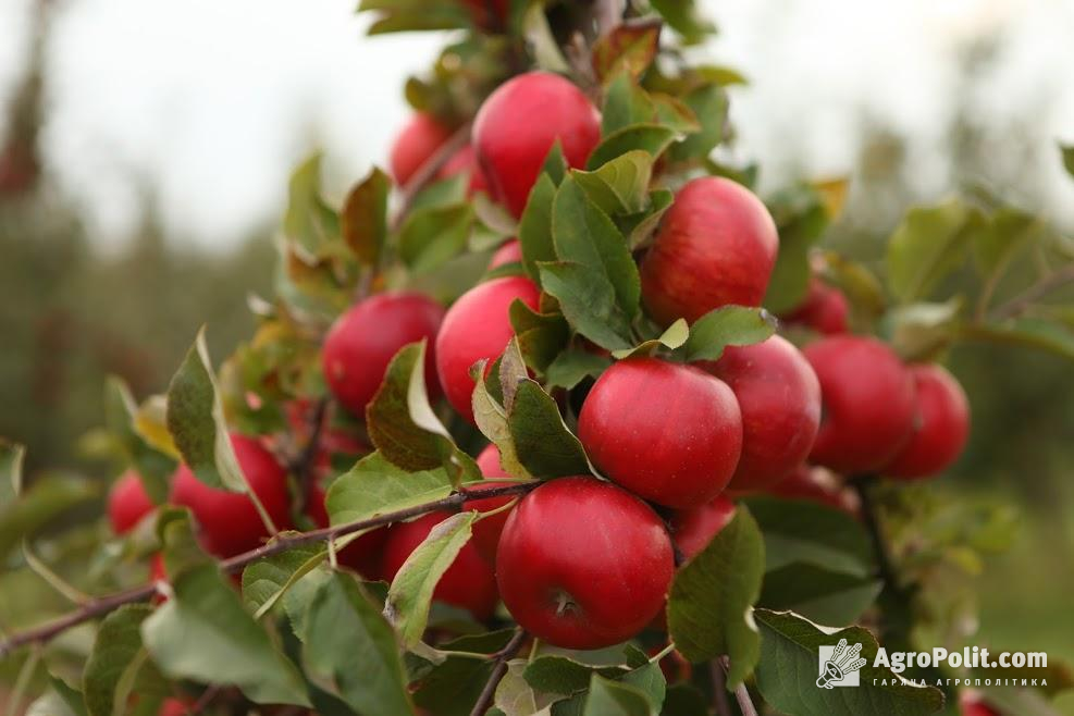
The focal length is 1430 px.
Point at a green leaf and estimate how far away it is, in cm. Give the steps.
Location: (719, 597)
Edge pixels: (706, 661), (739, 506)
Apparent size = √((739 − 706)² + (661 − 506)²) = 158 px
Real size ≈ 5.6 cm
Depth = focal length × real size ÷ apparent size = 1430 × 5.6 ÷ 158 = 50.7 cm
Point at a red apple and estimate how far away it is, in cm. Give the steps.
Location: (583, 564)
Edge pixels: (501, 546), (670, 581)
Apparent size = √((670 − 501)² + (581 − 546)²) = 173 px
Real size ≈ 6.6 cm
Depth = focal length × real size ÷ apparent size = 1430 × 6.6 ÷ 173 = 54.6 cm
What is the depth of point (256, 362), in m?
0.727
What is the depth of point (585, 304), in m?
0.578
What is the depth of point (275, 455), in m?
0.719
